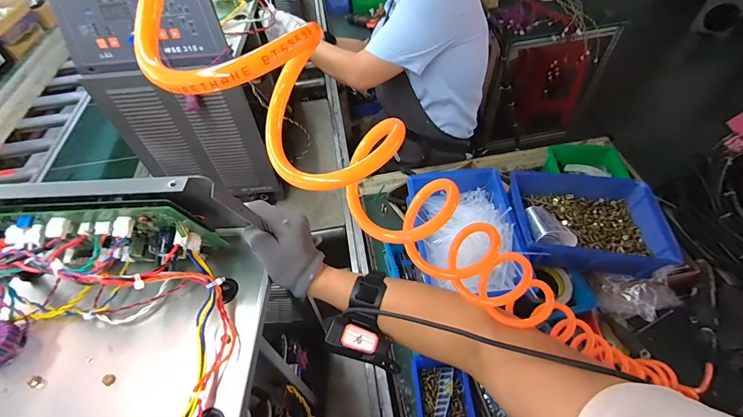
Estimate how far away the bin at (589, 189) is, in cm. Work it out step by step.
Edges: (515, 217), (673, 233)
Actual size ≈ 33.9 cm
Size in the image = √((673 - 515)² + (233 - 217)²) = 159 px
Focal length ≈ 350 px
Distance = focal length · actual size / size in the image = 350 · 33.9 / 159 = 74.6 cm
